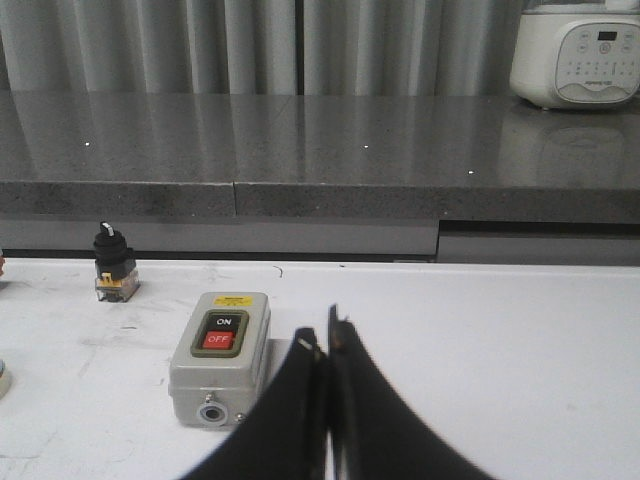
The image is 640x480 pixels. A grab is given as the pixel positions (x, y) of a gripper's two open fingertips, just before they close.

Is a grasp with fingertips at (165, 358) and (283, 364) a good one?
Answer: Yes

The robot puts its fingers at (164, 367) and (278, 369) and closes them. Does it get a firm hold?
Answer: Yes

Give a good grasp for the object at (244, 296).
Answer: [[162, 379], [280, 343]]

